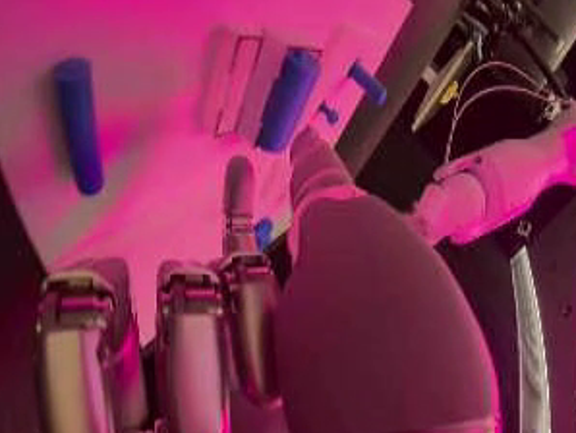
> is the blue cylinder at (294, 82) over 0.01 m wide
yep
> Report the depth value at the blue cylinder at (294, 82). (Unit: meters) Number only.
0.146
